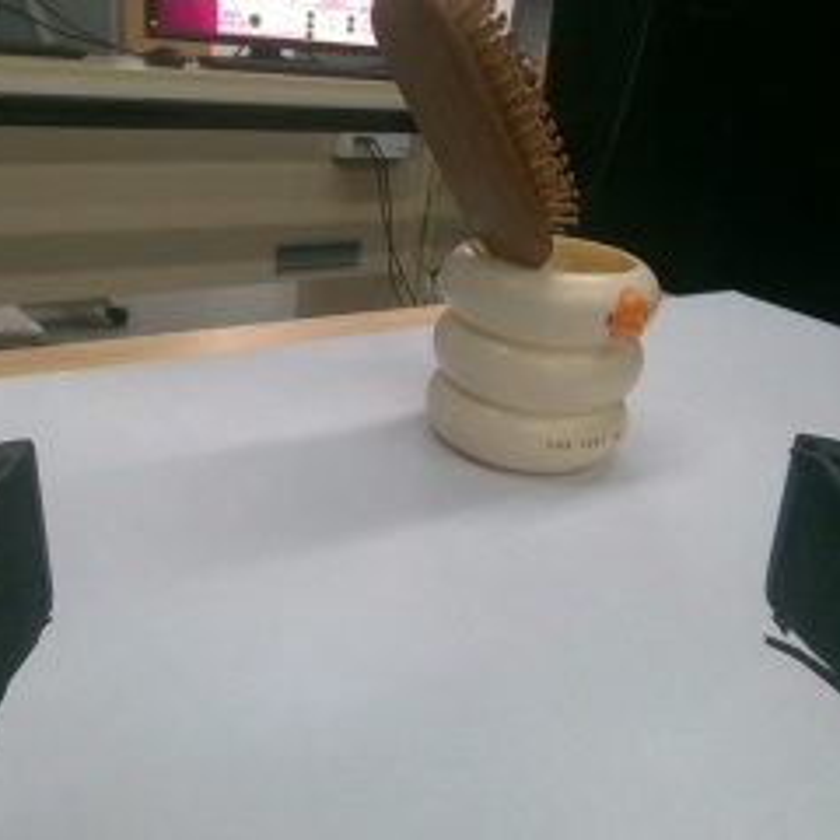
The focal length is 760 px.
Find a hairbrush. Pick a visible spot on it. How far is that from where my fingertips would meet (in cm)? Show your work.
Where the fingertips would meet: pixel (391, 470), depth ~ 11.4 cm
Hairbrush: pixel (456, 61), depth ~ 27.9 cm
Ahead = object depth - fingertip depth = 27.9 - 11.4 = 16.5 cm
Right of the fingertips ~ 3.8 cm
Down from the fingertips ~ -14.0 cm
Distance = sqrt(ahead**2 + right**2 + down**2) = sqrt(16.5**2 + 3.8**2 + (-14.0)**2) = 22.0 cm
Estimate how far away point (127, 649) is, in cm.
24.7
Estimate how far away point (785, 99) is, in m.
1.390
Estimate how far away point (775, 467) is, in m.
0.400
